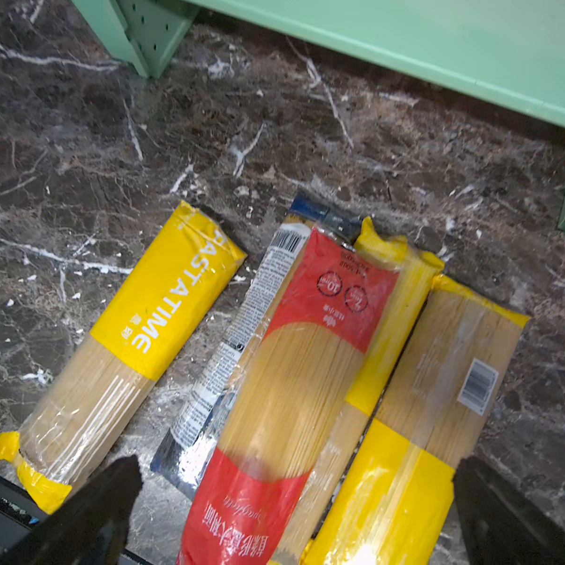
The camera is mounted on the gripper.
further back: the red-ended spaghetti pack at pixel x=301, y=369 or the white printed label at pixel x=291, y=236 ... white printed label
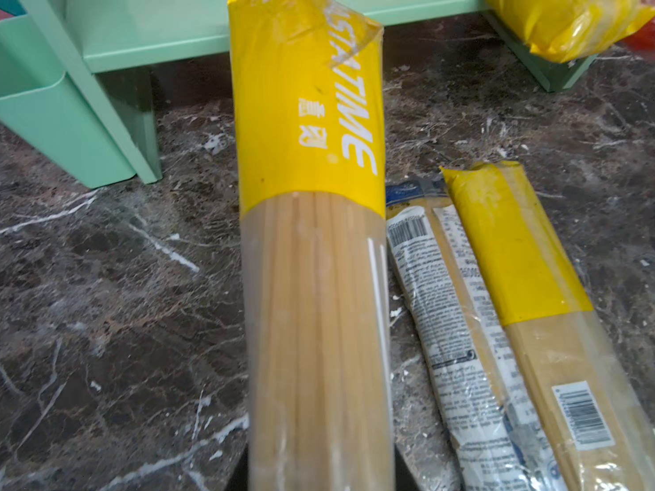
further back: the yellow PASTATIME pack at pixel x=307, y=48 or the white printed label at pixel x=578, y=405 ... white printed label
